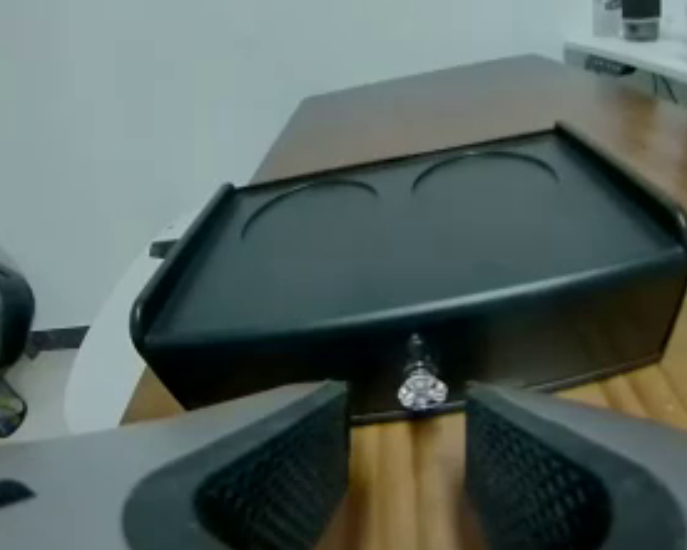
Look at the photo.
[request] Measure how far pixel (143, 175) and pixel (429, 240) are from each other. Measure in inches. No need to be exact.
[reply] about 43 inches
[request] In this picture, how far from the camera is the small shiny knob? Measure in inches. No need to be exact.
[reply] about 6 inches
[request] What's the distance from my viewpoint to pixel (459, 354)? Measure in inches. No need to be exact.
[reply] about 6 inches
